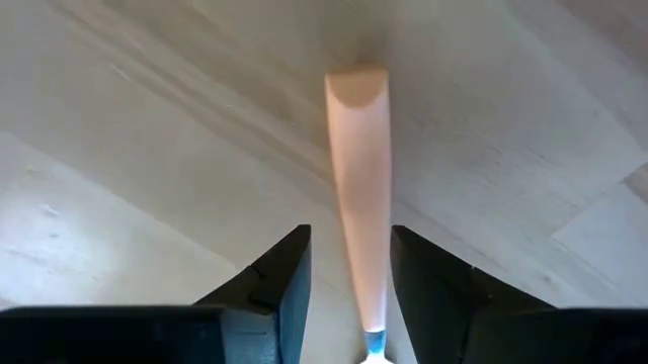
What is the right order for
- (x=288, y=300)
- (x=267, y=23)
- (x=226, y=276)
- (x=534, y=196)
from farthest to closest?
(x=226, y=276) → (x=534, y=196) → (x=267, y=23) → (x=288, y=300)

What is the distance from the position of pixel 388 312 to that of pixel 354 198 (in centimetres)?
7.2

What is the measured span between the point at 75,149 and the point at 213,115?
0.057 meters

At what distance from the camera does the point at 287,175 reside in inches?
4.87

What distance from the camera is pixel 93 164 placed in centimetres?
12.5

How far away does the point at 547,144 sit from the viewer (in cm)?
11.4

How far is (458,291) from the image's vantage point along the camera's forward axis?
0.212 feet

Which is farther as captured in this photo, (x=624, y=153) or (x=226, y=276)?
(x=226, y=276)

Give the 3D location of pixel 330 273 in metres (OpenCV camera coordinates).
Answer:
(0.002, 0.039, 0.144)

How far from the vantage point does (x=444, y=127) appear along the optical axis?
11.4 cm

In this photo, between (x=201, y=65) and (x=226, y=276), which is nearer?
(x=201, y=65)

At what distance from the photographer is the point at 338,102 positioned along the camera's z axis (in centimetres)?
9.3

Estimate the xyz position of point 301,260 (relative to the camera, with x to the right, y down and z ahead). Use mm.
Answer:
(-6, 18, 79)

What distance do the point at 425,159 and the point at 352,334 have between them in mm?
95

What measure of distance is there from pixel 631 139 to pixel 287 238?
0.123 meters

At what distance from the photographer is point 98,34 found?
105 millimetres

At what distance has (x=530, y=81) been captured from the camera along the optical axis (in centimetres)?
10.6

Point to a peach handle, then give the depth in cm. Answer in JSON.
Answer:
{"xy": [358, 182], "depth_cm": 10.7}
